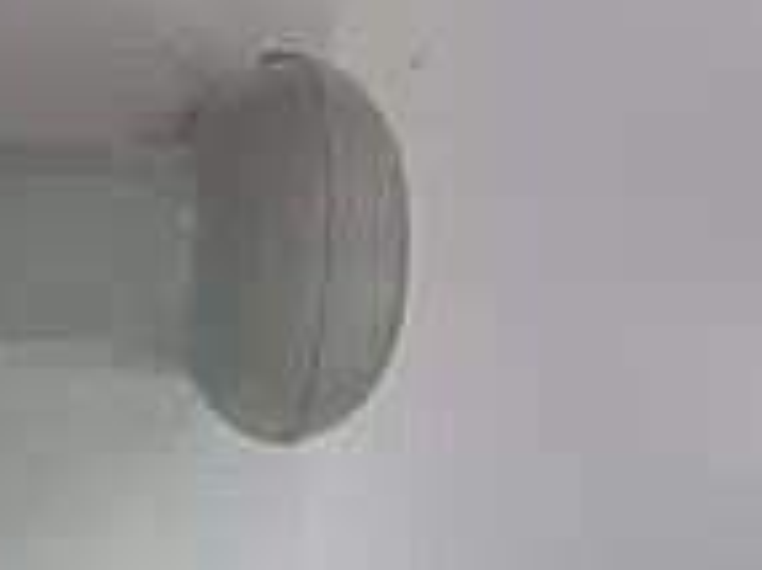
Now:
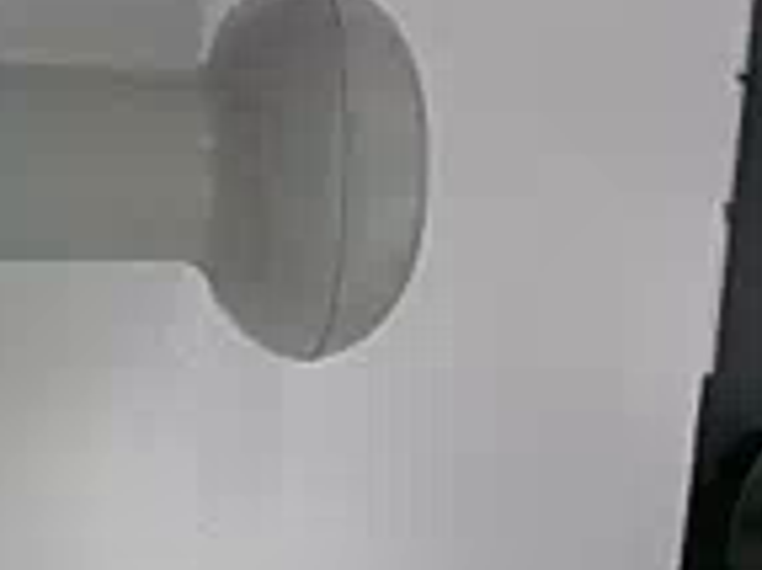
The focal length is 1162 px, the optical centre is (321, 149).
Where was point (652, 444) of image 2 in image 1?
out of view
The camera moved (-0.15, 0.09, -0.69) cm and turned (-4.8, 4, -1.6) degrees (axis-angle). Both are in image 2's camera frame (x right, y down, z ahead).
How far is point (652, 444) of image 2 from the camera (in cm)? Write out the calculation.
Match in image 1: out of view, so can't triangulate
Depth ~ 41.8 cm
